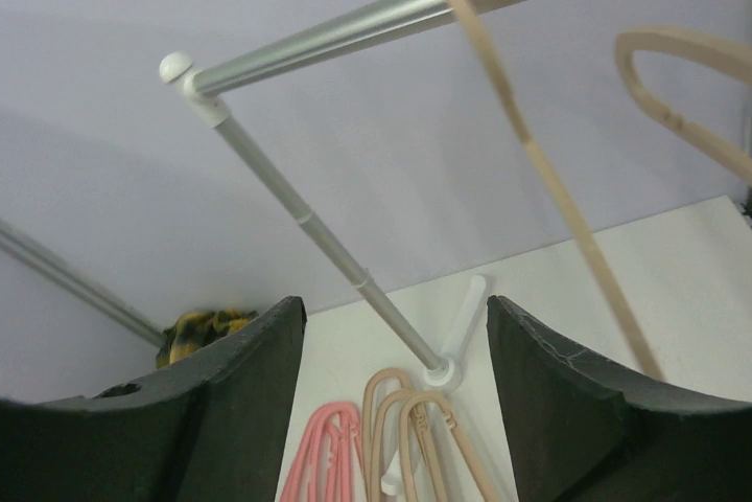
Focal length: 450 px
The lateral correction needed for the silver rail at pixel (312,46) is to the left.
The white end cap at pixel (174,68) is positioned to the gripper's left.
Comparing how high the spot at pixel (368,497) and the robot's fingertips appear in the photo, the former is lower.
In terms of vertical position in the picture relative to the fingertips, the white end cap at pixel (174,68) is further up.
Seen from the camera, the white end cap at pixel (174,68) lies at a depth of 36 cm.
